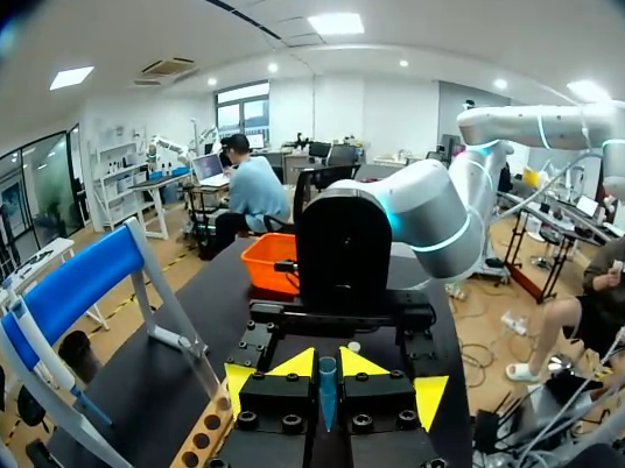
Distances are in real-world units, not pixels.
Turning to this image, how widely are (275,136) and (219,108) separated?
5.773 ft

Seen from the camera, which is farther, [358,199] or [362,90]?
[362,90]

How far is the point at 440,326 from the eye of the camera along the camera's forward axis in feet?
1.50

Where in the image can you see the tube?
(325,398)

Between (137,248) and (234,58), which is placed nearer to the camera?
(137,248)

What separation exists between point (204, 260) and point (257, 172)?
1180mm

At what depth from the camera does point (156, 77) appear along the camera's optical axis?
3043 millimetres

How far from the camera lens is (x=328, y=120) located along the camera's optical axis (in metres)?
4.77

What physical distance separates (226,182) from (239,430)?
6.978 ft

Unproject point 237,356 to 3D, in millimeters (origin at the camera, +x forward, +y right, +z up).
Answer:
(126, -45, -70)

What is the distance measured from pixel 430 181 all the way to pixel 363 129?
494.0cm

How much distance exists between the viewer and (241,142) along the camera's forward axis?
170.5cm

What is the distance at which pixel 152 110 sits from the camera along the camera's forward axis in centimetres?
376.9

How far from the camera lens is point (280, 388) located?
0.07m

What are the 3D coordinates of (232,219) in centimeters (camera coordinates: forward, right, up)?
(184.4, -61.5, 11.9)

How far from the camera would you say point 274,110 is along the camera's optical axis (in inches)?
198.26

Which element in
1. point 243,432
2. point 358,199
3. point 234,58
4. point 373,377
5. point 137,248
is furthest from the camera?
point 234,58

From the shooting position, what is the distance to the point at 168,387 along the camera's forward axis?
321 millimetres
